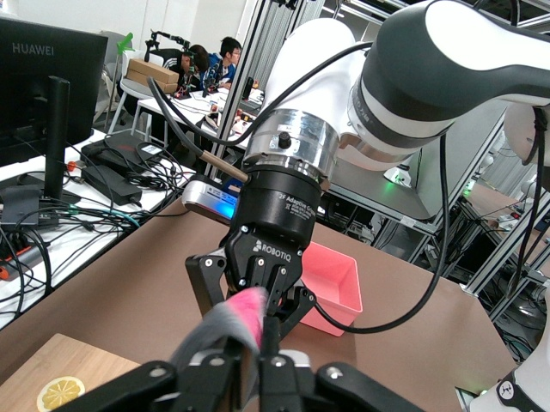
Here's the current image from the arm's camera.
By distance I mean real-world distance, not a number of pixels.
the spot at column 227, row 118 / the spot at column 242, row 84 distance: 141 mm
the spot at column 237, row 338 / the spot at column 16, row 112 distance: 889 mm
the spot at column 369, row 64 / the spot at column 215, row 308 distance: 223 mm
